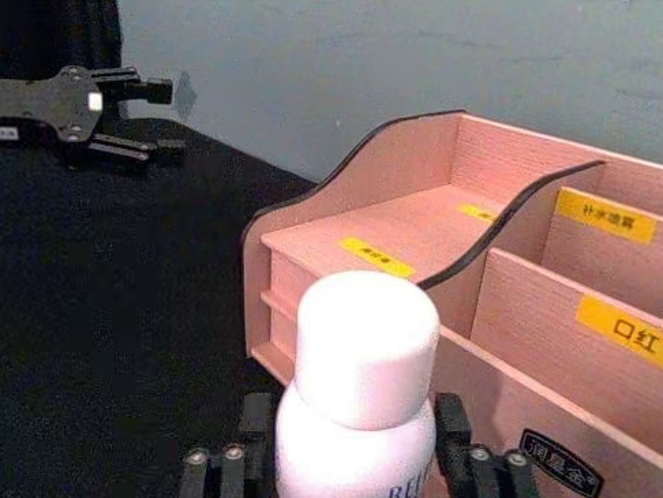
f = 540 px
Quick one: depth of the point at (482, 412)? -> 21.2 centimetres
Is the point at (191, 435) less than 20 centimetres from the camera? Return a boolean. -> false
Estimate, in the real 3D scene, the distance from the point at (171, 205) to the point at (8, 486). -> 34.3 centimetres
